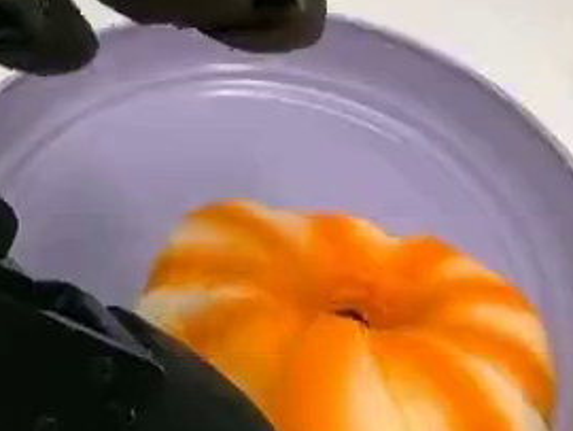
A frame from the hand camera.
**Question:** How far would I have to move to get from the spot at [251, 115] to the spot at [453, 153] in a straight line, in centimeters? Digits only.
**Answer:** 6.7

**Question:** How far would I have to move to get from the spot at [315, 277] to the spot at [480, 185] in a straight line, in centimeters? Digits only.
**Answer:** 7.7

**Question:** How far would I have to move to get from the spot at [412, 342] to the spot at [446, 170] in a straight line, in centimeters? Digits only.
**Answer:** 9.5

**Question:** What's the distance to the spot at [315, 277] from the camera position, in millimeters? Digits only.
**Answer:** 221

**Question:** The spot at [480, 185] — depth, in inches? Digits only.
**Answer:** 10.7

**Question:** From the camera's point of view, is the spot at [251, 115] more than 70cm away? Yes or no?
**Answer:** no

